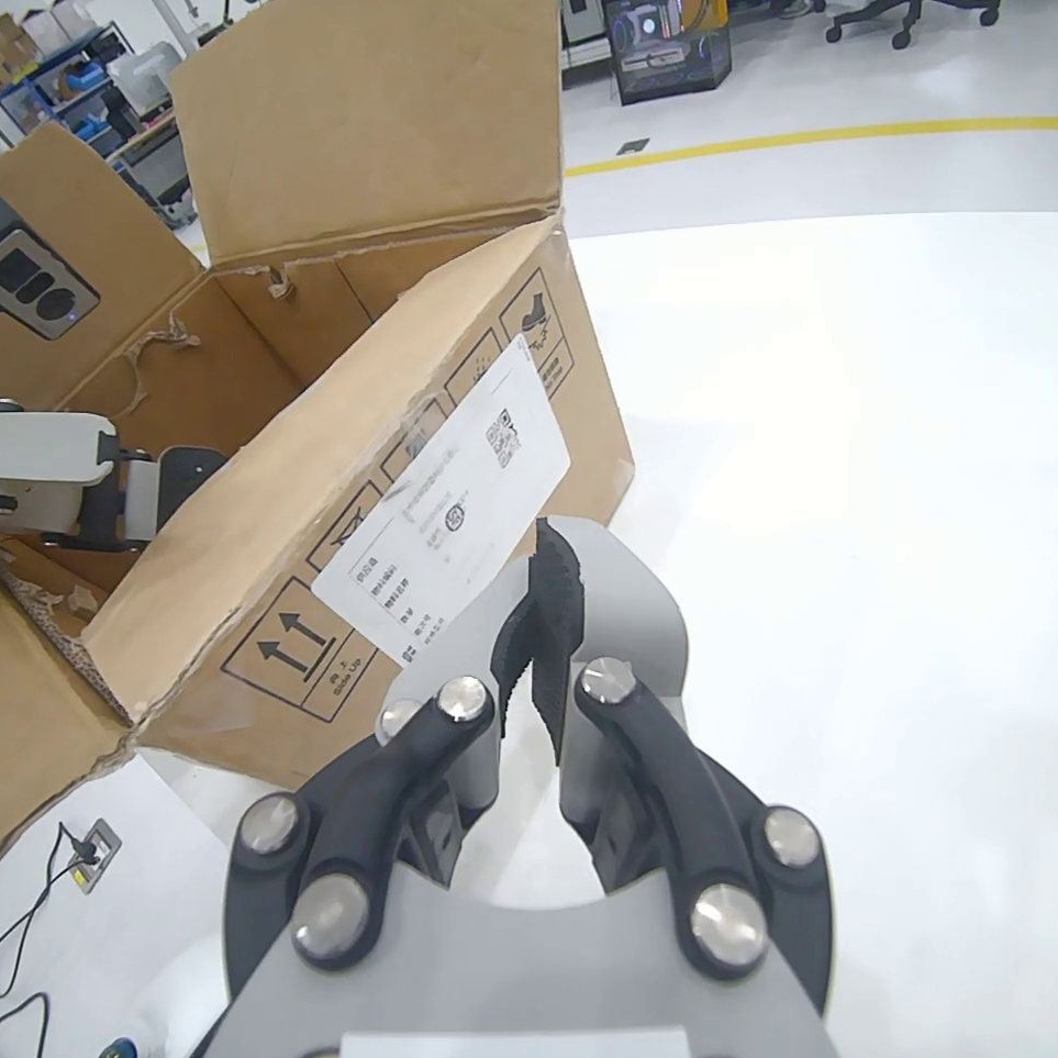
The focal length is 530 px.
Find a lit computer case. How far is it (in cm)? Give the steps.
Pixel: (667, 46)
Edge pixels: (610, 53), (731, 43)
Apparent size = sqrt((731 - 610)^2 + (53 - 43)^2) = 121 px
Real size: about 51.4 cm
Depth = focal length * real size / apparent size = 530 * 51.4 / 121 = 225.1 cm
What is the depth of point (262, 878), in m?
0.06
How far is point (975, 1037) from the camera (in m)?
0.15
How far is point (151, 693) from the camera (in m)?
0.13
